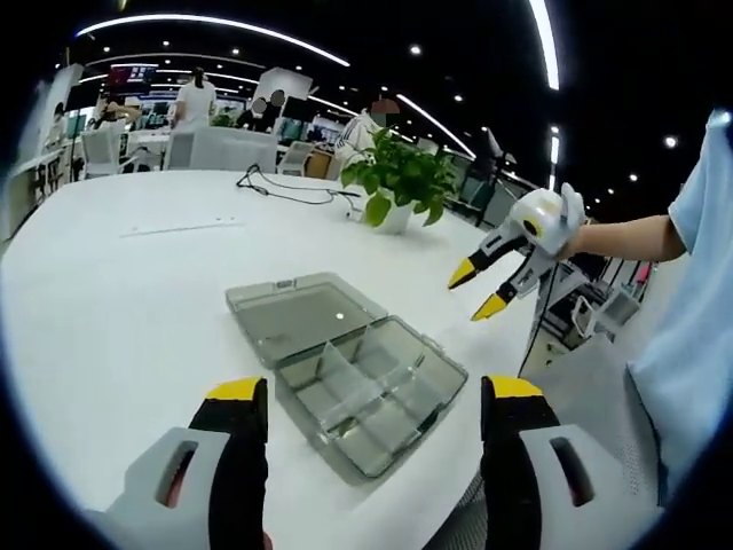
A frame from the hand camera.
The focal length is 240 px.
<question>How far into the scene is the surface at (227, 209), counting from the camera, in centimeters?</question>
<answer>49.5cm</answer>
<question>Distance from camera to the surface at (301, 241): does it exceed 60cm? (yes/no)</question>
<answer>no</answer>
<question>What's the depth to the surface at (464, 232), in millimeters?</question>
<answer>1315mm</answer>
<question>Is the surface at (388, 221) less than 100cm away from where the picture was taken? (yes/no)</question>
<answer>yes</answer>
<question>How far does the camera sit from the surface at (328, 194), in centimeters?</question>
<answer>94.3cm</answer>
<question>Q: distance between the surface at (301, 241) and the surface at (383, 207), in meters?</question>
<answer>0.267m</answer>
